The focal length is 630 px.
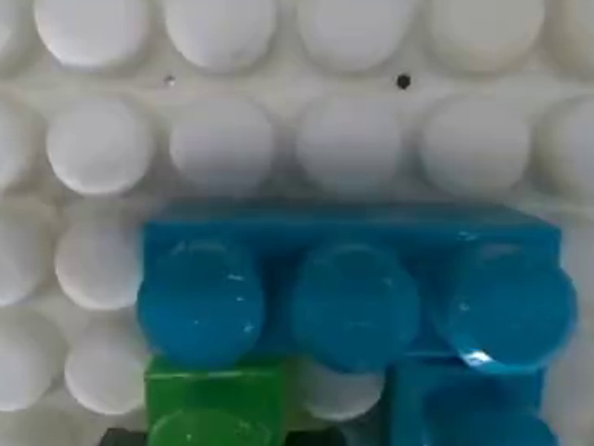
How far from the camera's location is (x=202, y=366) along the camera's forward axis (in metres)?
0.130

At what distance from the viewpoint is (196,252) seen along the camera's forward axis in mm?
133

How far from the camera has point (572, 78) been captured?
0.161 m

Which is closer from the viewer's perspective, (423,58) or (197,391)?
(197,391)

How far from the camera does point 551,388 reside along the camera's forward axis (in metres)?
0.177

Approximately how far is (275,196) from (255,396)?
2.23 inches

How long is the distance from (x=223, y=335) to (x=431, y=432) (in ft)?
0.178

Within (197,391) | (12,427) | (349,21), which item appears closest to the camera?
(197,391)

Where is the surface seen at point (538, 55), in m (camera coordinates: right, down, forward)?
(0.060, -0.041, 0.160)

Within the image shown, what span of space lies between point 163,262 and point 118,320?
4.8 centimetres

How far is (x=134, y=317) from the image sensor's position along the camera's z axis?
0.170 metres

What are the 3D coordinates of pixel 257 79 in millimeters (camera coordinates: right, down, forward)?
(-10, -36, 160)

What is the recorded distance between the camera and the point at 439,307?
137mm

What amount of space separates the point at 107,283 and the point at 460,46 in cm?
10.8

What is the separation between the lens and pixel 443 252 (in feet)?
0.469

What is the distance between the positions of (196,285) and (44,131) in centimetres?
6.7

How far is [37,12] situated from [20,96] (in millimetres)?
22

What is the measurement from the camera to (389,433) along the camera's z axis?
164mm

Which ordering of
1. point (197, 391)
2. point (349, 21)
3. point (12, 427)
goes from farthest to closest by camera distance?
1. point (12, 427)
2. point (349, 21)
3. point (197, 391)

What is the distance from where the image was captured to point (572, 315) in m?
0.129

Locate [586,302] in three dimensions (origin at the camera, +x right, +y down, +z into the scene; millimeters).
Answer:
(78, 22, 170)

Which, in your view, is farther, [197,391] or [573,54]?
[573,54]
